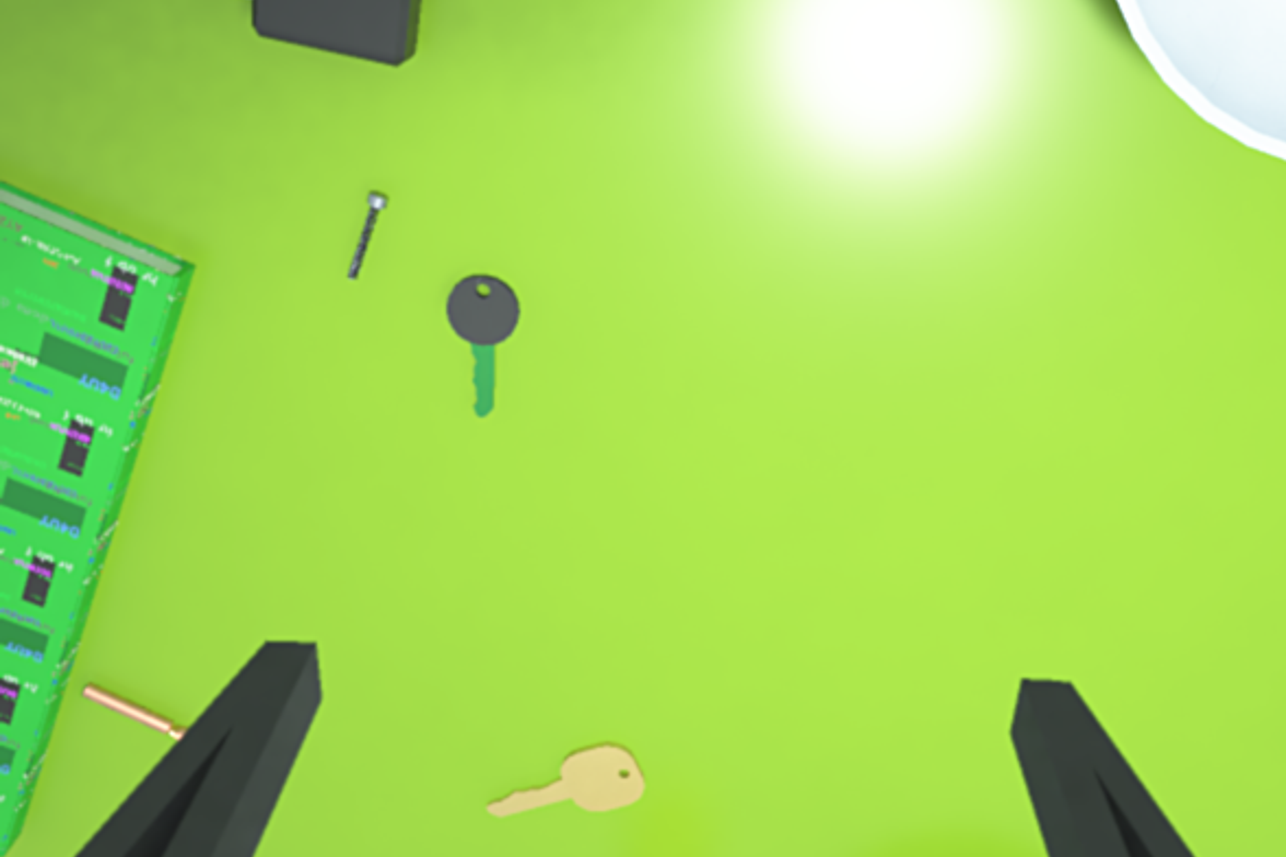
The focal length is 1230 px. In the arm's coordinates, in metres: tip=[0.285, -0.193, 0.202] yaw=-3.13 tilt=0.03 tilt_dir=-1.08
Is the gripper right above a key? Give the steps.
Key: at (484, 326)
Where the gripper would land: (709, 133)
Gap right in the image ~ -0.061 m
Gap up in the image ~ -0.057 m
Image right, in the arm's axes = (cos(yaw), sin(yaw)) = (cos(-3.13), sin(-3.13)) = (-1.000, -0.012)
Image up, in the arm's axes = (-sin(yaw), cos(yaw)) = (0.012, -1.000)
Move = gap right * image right + gap up * image up = -0.061 * (-1.000, -0.012) + (-0.057) * (0.012, -1.000) = (0.060, 0.058) m
Goal = tip + move = (0.285, -0.193) + (0.060, 0.058) = (0.345, -0.135) m
Distance to move = sqrt(0.060**2 + 0.058**2) = 0.083 m
Lined up (within 0.02 m)? 0.083 >= 0.02, so no
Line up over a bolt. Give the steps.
Bolt: at (375, 206)
Where the gripper would land: (709, 133)
Gap right in the image ~ -0.089 m
Gap up in the image ~ -0.024 m
Image right, in the arm's axes = (cos(yaw), sin(yaw)) = (cos(-3.13), sin(-3.13)) = (-1.000, -0.012)
Image up, in the arm's axes = (-sin(yaw), cos(yaw)) = (0.012, -1.000)
Move = gap right * image right + gap up * image up = -0.089 * (-1.000, -0.012) + (-0.024) * (0.012, -1.000) = (0.089, 0.025) m
Goal = tip + move = (0.285, -0.193) + (0.089, 0.025) = (0.374, -0.168) m
Distance to move = sqrt(0.089**2 + 0.025**2) = 0.092 m
Already lined up (within 0.02 m)? 0.092 >= 0.02, so no
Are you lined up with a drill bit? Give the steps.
Drill bit: at (132, 709)
Where the gripper would land: (709, 133)
Gap right in the image ~ -0.181 m
Gap up in the image ~ -0.202 m
Image right, in the arm's axes = (cos(yaw), sin(yaw)) = (cos(-3.13), sin(-3.13)) = (-1.000, -0.012)
Image up, in the arm's axes = (-sin(yaw), cos(yaw)) = (0.012, -1.000)
Move = gap right * image right + gap up * image up = -0.181 * (-1.000, -0.012) + (-0.202) * (0.012, -1.000) = (0.179, 0.204) m
Goal = tip + move = (0.285, -0.193) + (0.179, 0.204) = (0.464, 0.011) m
Distance to move = sqrt(0.179**2 + 0.204**2) = 0.271 m
Lined up (within 0.02 m)? 0.271 >= 0.02, so no
